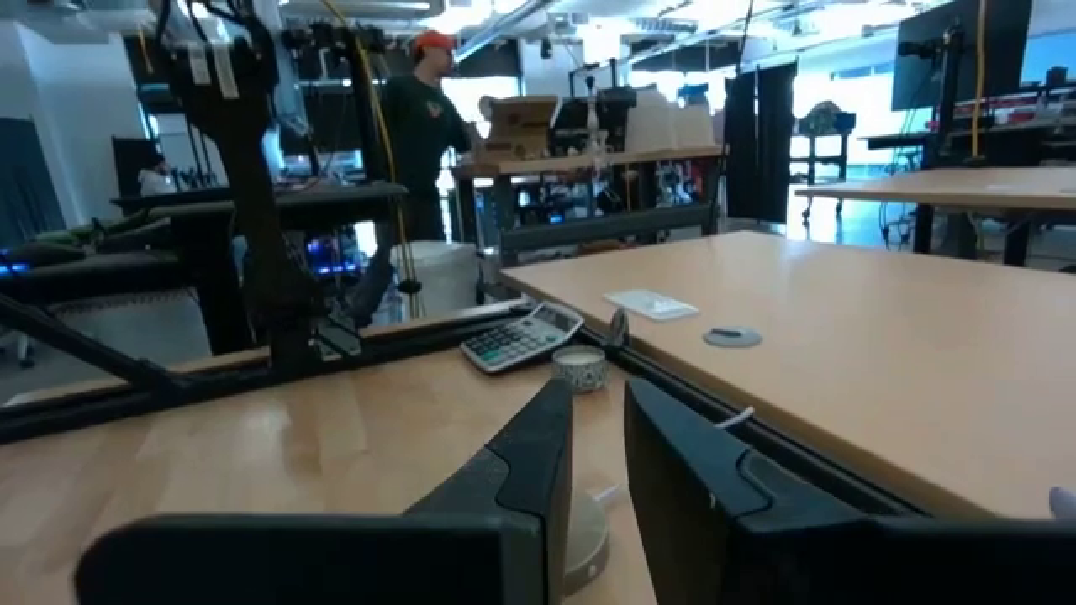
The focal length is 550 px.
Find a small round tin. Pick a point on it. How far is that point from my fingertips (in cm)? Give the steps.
Where the fingertips would meet: pixel (596, 396), depth ≈ 10.9 cm
Small round tin: pixel (579, 367), depth ≈ 58.6 cm
Forward = object depth - fingertip depth = 58.6 - 10.9 = 47.7 cm
Right of the fingertips ≈ 2.8 cm
Down from the fingertips ≈ 5.0 cm
Straight-line distance = √(forward² + right² + down²) = √(47.7² + 2.8² + 5.0²) = 48.0 cm
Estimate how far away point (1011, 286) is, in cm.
82.8
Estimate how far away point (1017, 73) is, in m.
2.05
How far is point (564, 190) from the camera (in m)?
2.86
